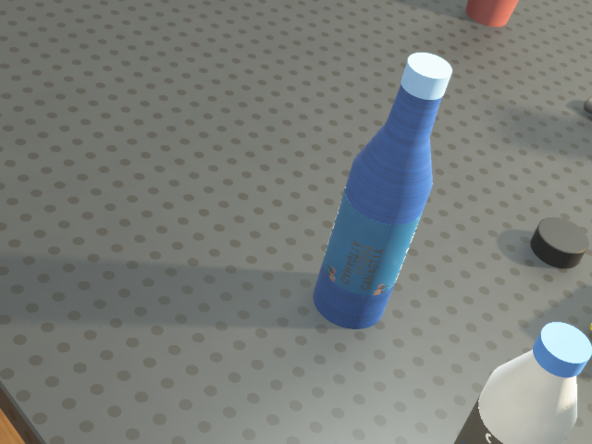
Estimate the distance from the camera to the bottle at (x=382, y=202). (in centimetres)
Answer:
64.5 cm
From where the camera sits, does the cylinder at (x=559, y=242) lie nearer than pixel (x=467, y=9)? Write 1 for yes and 0 for no.
Answer:
1
What distance is pixel (x=495, y=439) from the camera at? (in centimetres)
Answer:
55.0 cm
Distance from pixel (x=495, y=439) to the bottle at (x=382, y=202)? (in centimetres)
Answer:
18.3 cm
depth check: pixel (x=572, y=409) beyond pixel (x=190, y=278)? Write 1 for yes and 0 for no.
Answer:
0
From this vantage point, how far off is pixel (x=35, y=237)? (in centimetres)
Answer:
73.9 cm
distance camera pixel (x=527, y=395)
(in centimetres)
Answer:
52.9 cm
